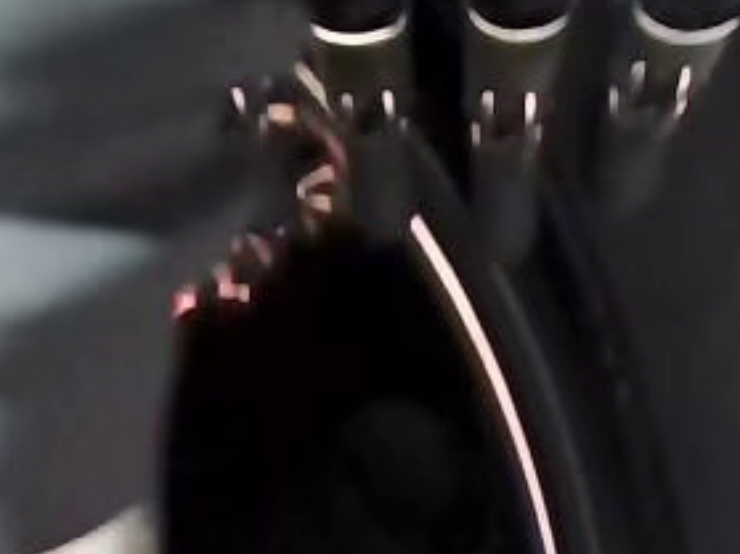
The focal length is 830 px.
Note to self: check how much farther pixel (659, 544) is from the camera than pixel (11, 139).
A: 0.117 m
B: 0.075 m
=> A: 0.117 m
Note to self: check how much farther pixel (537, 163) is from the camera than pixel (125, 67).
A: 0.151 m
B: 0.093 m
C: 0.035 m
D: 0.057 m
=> B: 0.093 m
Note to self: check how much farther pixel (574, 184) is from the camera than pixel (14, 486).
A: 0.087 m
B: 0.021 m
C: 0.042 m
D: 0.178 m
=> A: 0.087 m
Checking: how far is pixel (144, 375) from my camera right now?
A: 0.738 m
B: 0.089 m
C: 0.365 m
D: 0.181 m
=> B: 0.089 m
